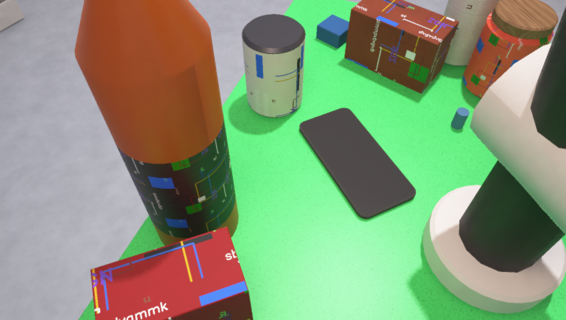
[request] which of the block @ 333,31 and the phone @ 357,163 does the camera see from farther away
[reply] The block
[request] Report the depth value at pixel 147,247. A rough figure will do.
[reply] 45 cm
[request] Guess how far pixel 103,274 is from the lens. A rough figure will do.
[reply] 34 cm
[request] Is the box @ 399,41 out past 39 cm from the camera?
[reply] Yes
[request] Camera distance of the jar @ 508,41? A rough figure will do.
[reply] 51 cm
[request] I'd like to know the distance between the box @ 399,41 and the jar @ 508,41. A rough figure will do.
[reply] 13 cm
